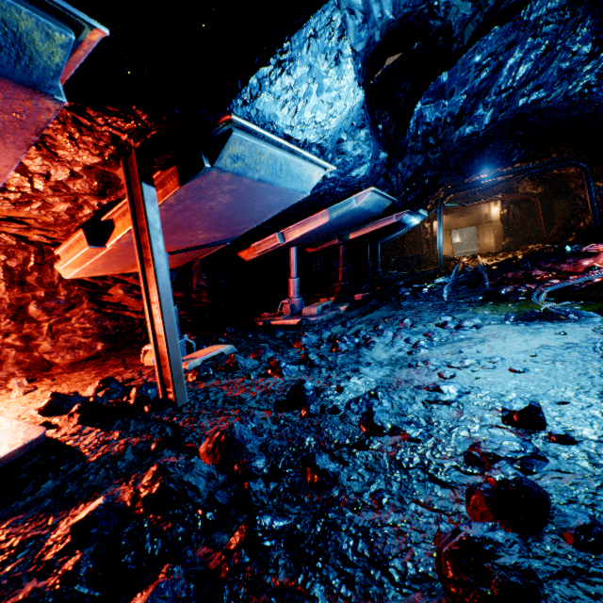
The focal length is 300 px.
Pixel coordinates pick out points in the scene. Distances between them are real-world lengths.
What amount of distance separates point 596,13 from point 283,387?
22.0ft

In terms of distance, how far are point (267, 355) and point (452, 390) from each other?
2.02 metres

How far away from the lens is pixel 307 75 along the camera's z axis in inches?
91.8

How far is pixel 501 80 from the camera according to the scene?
5.10 meters

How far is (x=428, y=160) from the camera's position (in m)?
6.50

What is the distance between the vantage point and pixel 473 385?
91.2 inches

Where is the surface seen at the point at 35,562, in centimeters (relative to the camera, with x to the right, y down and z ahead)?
(-111, 108, 125)

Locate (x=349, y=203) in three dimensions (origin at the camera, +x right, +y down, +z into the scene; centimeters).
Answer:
(81, -166, 513)

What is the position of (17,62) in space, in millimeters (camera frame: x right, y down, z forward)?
(-1240, -1043, 1316)

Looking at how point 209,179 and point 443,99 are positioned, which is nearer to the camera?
point 209,179

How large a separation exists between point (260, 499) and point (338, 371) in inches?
63.9

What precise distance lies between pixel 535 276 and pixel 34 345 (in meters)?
10.5

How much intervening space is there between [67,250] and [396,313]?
17.0ft

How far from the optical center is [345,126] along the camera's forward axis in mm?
3496

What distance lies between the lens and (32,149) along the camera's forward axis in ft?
6.93

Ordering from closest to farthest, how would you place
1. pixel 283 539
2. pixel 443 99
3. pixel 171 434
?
pixel 283 539 → pixel 171 434 → pixel 443 99

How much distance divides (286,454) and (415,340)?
2.71m

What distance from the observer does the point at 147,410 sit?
242 cm

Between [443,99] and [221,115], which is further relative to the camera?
[443,99]

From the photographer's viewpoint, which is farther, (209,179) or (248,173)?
(248,173)

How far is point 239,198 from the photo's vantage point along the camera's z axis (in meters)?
3.01

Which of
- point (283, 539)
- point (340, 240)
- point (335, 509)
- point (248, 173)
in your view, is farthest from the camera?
point (340, 240)

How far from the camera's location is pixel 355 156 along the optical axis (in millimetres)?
4367
